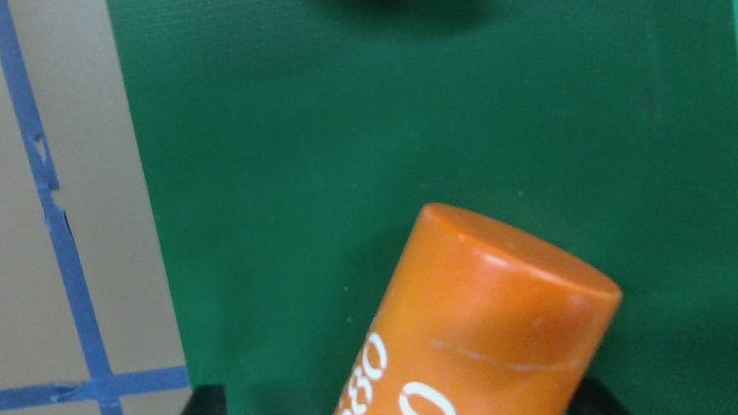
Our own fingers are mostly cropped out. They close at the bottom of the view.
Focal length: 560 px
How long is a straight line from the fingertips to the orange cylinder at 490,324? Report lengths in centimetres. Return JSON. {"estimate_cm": 5.8}
